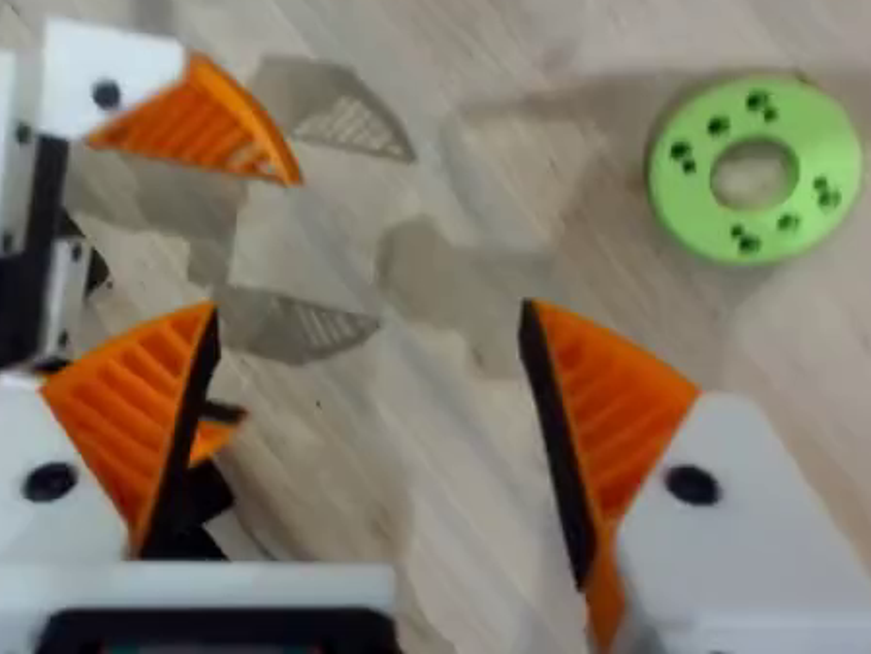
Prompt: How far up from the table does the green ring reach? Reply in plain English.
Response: As it sits, the green ring is 2.1 centimeters tall.

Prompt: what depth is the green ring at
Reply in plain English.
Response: As far as I can tell, the green ring is 32.4 centimeters from the camera.

